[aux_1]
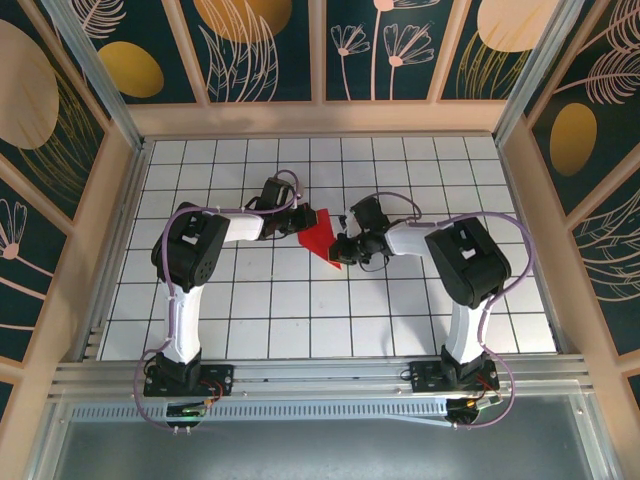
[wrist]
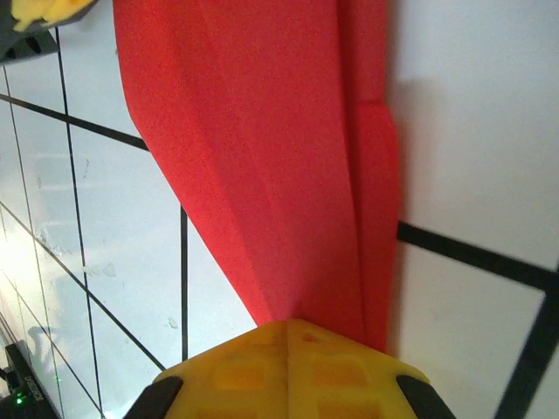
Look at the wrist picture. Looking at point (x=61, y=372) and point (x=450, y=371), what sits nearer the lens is point (x=450, y=371).
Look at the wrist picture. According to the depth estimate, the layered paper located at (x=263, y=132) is 8.2 centimetres from the camera.
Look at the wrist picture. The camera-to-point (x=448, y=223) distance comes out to 6.2 centimetres.
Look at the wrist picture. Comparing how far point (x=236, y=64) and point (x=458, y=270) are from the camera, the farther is point (x=236, y=64).
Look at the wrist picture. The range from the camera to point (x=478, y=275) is 6.1 centimetres.
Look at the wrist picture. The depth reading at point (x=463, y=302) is 6.3 centimetres.
